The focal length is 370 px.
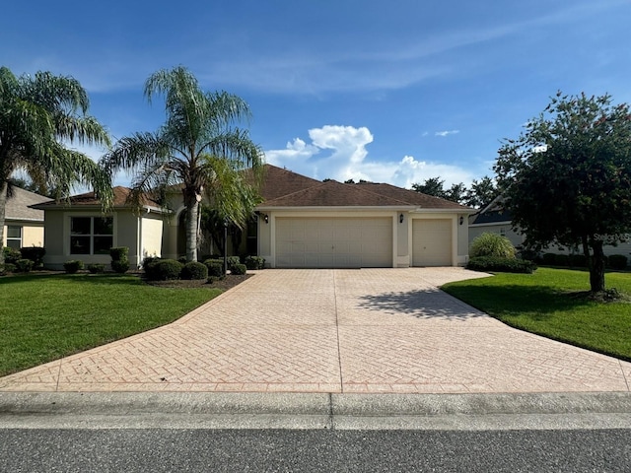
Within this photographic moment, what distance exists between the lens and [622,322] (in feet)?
21.9

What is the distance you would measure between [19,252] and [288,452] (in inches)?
777

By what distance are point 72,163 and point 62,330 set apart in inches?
377

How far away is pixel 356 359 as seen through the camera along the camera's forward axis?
499 centimetres

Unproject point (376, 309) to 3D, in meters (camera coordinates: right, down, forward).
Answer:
(1.35, 1.64, 8.20)

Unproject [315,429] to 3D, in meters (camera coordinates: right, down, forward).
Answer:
(0.00, 1.75, 3.33)

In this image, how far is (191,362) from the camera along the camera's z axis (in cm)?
485

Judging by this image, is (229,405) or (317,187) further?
(317,187)

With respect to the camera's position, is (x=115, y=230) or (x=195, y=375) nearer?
(x=195, y=375)

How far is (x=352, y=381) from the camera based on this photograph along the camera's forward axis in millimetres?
4242

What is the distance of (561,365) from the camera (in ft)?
15.6

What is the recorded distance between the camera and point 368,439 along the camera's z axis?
10.3ft

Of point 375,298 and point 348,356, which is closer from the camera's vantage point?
point 348,356

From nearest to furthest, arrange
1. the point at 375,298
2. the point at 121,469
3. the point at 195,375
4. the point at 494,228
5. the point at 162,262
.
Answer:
1. the point at 121,469
2. the point at 195,375
3. the point at 375,298
4. the point at 162,262
5. the point at 494,228

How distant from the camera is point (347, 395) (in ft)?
12.8

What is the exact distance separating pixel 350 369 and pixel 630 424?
9.10 ft

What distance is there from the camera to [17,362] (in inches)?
184

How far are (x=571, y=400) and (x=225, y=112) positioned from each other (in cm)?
1277

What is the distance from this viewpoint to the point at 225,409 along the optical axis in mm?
3691

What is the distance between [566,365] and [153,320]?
6651mm

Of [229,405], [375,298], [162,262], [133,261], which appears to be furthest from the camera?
[133,261]

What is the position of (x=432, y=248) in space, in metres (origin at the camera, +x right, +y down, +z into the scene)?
(6.10, 0.64, 19.22)

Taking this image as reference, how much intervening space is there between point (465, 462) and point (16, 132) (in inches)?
630
